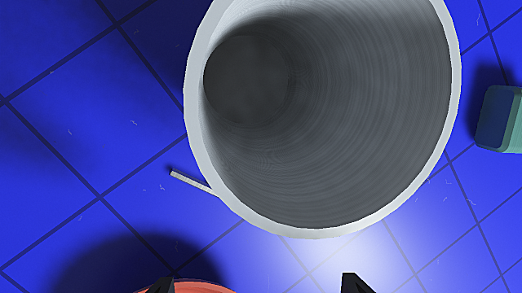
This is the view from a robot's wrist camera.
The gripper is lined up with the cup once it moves 2.8 centimetres right and 6.3 centimetres up.
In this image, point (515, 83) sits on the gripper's right.
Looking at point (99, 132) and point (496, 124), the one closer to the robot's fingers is point (99, 132).
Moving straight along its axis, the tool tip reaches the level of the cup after 3.7 centimetres.
